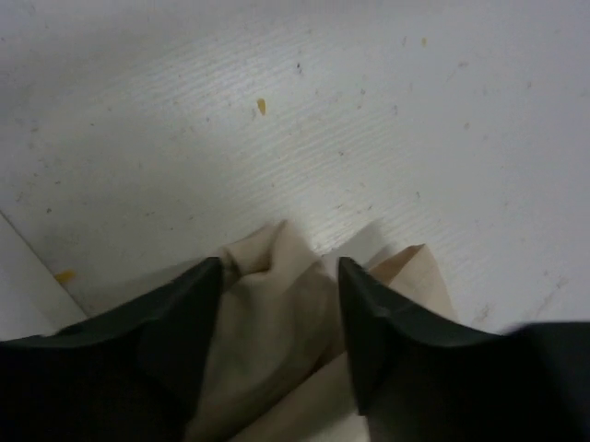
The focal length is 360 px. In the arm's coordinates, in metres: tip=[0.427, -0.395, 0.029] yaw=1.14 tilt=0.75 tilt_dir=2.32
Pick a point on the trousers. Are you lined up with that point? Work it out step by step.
Trousers: at (277, 322)
Going straight down, the gripper lands at: (277, 260)
Gap right in the picture ≈ -0.003 m
Gap up in the picture ≈ -0.025 m
Picture right, in the arm's axes = (cos(yaw), sin(yaw)) = (cos(1.14), sin(1.14)) = (0.418, 0.909)
Picture up, in the arm's axes = (-sin(yaw), cos(yaw)) = (-0.909, 0.418)
Move = gap right × picture right + gap up × picture up = -0.003 × (0.418, 0.909) + (-0.025) × (-0.909, 0.418) = (0.021, -0.013) m
Goal = tip + move = (0.427, -0.395) + (0.021, -0.013) = (0.448, -0.408) m
Length of the move = √(0.021² + (-0.013)²) = 0.025 m
Lined up (within 0.02 m)? 0.025 ≥ 0.02, so no
